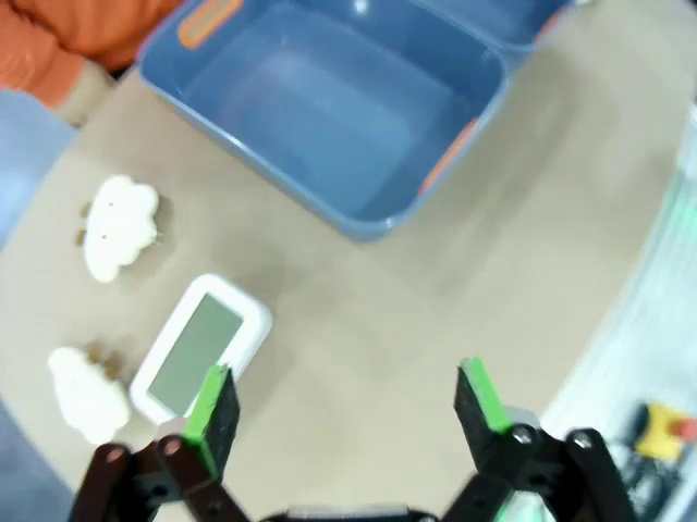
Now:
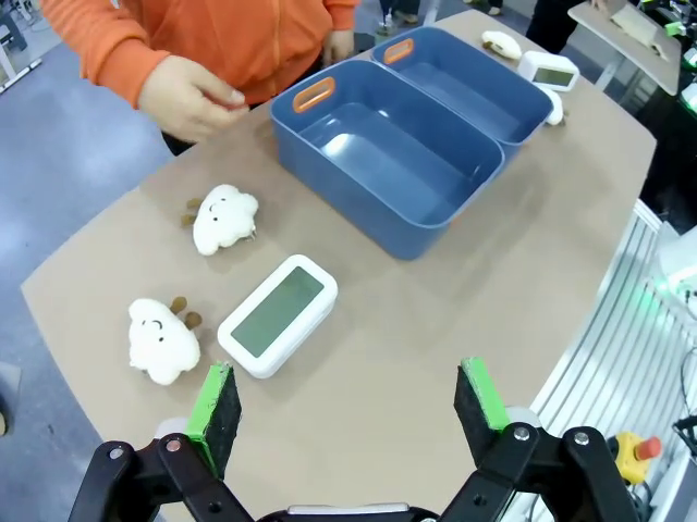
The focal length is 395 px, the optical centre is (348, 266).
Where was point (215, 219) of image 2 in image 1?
[104, 237]
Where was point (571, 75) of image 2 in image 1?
out of view
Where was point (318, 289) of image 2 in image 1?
[238, 323]
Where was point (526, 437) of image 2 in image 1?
on the gripper
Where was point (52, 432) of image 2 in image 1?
hidden
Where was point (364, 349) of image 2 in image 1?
[318, 376]
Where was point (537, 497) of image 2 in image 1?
hidden
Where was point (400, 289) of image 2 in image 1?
[362, 285]
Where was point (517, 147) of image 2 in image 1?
[526, 53]
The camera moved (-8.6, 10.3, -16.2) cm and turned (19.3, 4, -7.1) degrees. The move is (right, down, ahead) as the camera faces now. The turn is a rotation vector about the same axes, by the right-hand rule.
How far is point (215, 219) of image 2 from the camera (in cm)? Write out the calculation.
Same point in image 1: (104, 237)
Lens distortion: too large to triangulate
Estimated depth ≈ 45.8 cm
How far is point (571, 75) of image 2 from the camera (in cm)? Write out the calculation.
Same point in image 1: out of view, so can't triangulate
Estimated depth ≈ 70.1 cm
